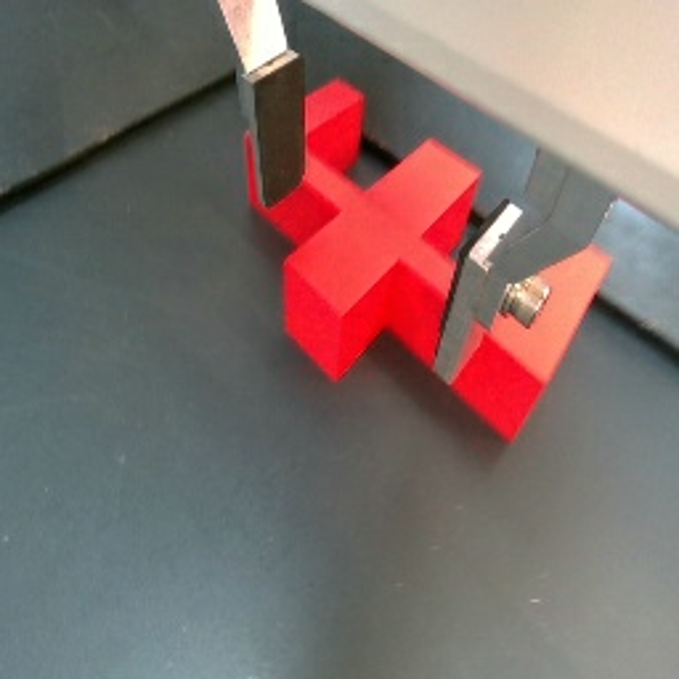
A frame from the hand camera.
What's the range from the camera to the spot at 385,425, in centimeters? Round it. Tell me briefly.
The depth of the spot at 385,425 is 16 cm.
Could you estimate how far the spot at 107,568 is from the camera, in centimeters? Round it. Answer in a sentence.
The distance between the lens and the spot at 107,568 is 13 cm.
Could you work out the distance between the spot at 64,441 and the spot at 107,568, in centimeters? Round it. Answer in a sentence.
The segment joining the spot at 64,441 and the spot at 107,568 has a length of 4 cm.
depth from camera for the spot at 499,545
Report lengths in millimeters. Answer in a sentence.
The spot at 499,545 has a depth from the camera of 142 mm.
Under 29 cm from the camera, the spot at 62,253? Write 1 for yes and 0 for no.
1
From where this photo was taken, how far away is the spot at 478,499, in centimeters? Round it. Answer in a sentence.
The estimated depth of the spot at 478,499 from the camera is 15 cm.
